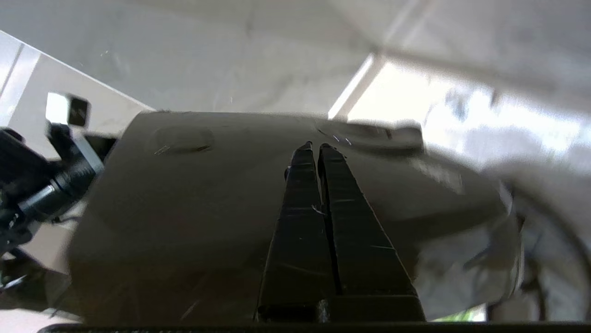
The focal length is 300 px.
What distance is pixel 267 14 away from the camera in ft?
2.18

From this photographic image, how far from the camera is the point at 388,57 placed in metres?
0.74

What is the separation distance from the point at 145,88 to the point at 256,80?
0.25 m

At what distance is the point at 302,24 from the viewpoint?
69.9 centimetres

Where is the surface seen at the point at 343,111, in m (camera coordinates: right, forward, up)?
(0.122, 0.800, 0.152)

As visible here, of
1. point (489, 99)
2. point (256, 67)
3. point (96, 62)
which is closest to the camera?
point (489, 99)

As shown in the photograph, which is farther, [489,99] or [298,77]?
[298,77]

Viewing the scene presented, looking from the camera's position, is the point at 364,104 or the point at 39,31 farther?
the point at 364,104

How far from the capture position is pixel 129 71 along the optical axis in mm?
629

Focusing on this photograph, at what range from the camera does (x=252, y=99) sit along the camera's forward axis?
2.456 ft

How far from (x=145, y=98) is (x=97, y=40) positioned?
137 millimetres

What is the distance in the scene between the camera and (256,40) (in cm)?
68.5

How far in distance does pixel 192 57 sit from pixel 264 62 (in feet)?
0.54

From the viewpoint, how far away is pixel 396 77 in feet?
2.24

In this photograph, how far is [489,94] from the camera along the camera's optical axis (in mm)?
476

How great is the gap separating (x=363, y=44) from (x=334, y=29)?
0.09m

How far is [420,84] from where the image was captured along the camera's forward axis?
0.61 meters

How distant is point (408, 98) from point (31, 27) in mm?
733

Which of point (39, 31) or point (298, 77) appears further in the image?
point (298, 77)

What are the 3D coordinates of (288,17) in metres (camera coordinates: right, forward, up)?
(-0.021, 0.682, 0.346)

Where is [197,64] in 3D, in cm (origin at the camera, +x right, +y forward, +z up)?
(-22.6, 66.9, 23.3)

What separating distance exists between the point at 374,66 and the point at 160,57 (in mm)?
509

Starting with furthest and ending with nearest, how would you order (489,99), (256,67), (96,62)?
(256,67) > (96,62) > (489,99)
